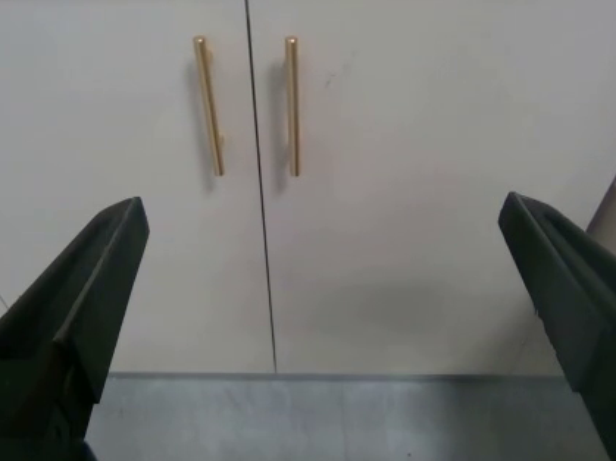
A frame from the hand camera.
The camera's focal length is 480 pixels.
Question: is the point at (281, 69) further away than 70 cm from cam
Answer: Nope.

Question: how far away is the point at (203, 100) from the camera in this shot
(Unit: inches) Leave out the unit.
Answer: 17.0

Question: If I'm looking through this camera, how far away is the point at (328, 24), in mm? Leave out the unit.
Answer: 411

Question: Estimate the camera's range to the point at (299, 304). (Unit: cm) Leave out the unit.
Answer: 68.4

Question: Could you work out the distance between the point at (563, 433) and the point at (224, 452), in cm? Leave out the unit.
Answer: 59.5

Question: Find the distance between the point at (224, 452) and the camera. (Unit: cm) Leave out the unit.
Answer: 81.7

